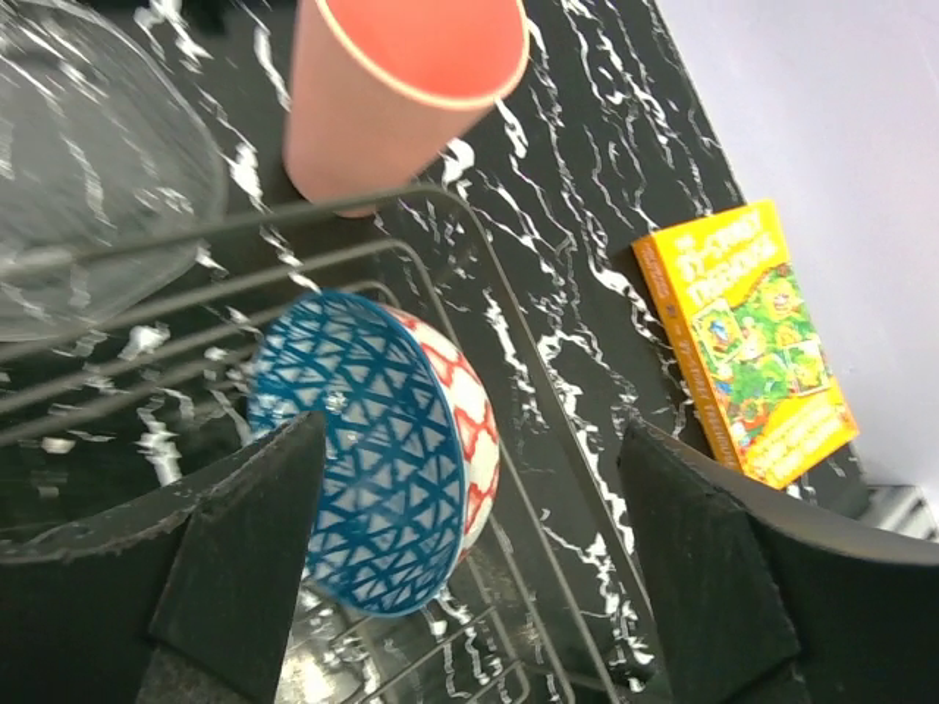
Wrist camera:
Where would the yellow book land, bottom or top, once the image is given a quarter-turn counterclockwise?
Top

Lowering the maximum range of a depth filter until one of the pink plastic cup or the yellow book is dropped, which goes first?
The yellow book

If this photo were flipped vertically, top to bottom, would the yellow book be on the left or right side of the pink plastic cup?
Right

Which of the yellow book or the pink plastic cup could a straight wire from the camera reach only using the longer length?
The yellow book

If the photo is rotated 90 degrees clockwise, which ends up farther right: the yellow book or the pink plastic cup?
The pink plastic cup

